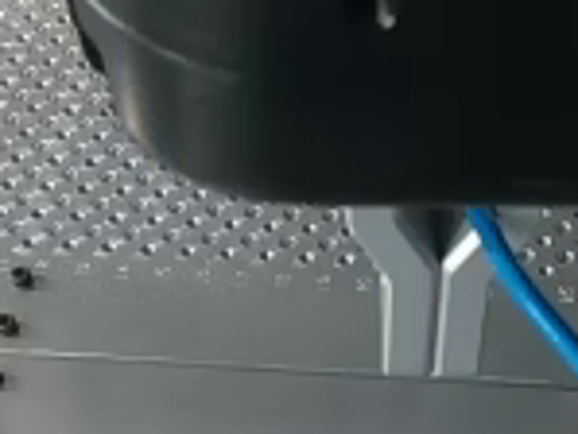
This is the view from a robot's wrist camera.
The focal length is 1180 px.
distant one of the surface at (529, 416), the surface at (75, 195): surface at (75, 195)
Euclidean the surface at (5, 292)–the surface at (141, 389) (cm): 9.2
range to the surface at (339, 238) (cm): 59.8
